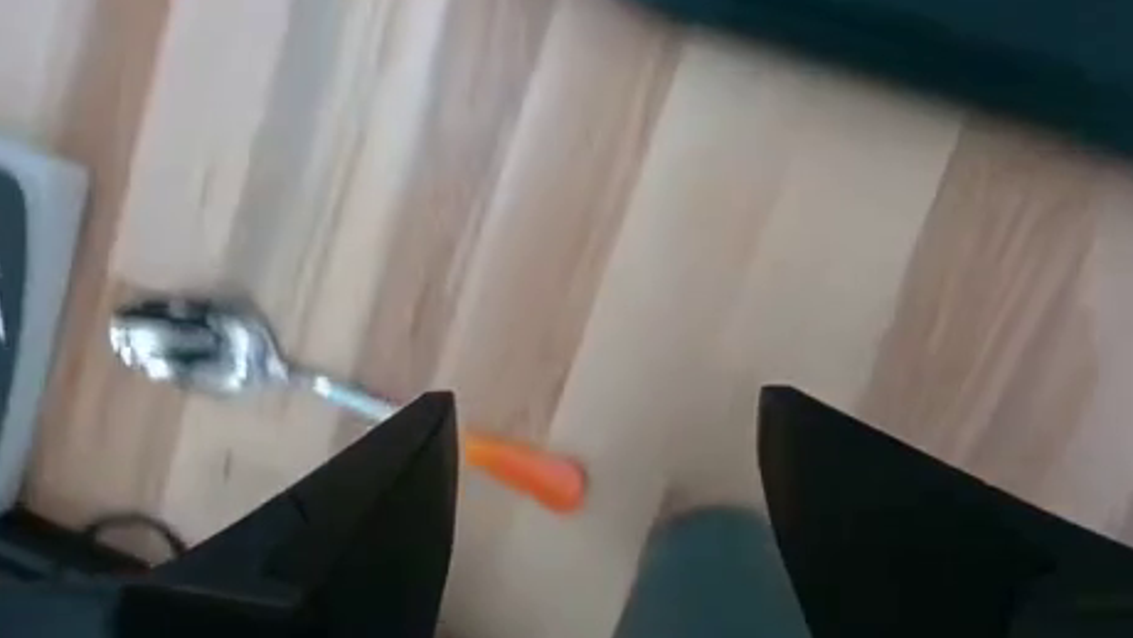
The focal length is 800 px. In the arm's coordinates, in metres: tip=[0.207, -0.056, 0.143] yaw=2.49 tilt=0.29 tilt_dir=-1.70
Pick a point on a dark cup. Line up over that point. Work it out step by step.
Dark cup: pixel (708, 621)
Where the gripper would land: (637, 297)
Error right in the picture: about 0.019 m
Error up in the picture: about -0.063 m
Picture right, in the arm's axes = (cos(yaw), sin(yaw)) = (cos(2.49), sin(2.49)) = (-0.795, 0.606)
Picture up, in the arm's axes = (-sin(yaw), cos(yaw)) = (-0.606, -0.795)
Move = error right * picture right + error up * picture up = 0.019 * (-0.795, 0.606) + (-0.063) * (-0.606, -0.795) = (0.023, 0.062) m
New position = tip + move = (0.207, -0.056) + (0.023, 0.062) = (0.230, 0.006) m
Distance to move = sqrt(0.023^2 + 0.062^2) = 0.066 m
Lined up to begin with (within 0.02 m)? 0.066 >= 0.02, so no
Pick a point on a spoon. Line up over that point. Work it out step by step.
Spoon: pixel (333, 390)
Where the gripper would land: (637, 297)
Error right in the picture: about -0.110 m
Error up in the picture: about -0.036 m
Picture right, in the arm's axes = (cos(yaw), sin(yaw)) = (cos(2.49), sin(2.49)) = (-0.795, 0.606)
Picture up, in the arm's axes = (-sin(yaw), cos(yaw)) = (-0.606, -0.795)
Move = error right * picture right + error up * picture up = -0.110 * (-0.795, 0.606) + (-0.036) * (-0.606, -0.795) = (0.109, -0.038) m
New position = tip + move = (0.207, -0.056) + (0.109, -0.038) = (0.316, -0.094) m
Distance to move = sqrt(0.109^2 + (-0.038)^2) = 0.115 m
Lined up to begin with (within 0.02 m)? 0.115 >= 0.02, so no
